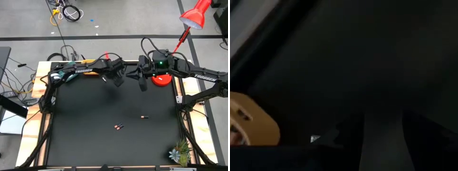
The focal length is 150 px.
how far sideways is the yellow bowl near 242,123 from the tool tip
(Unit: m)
Left: 0.123 m

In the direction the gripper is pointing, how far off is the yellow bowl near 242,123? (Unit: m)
Around 0.021 m

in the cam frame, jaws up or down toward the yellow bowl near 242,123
Down

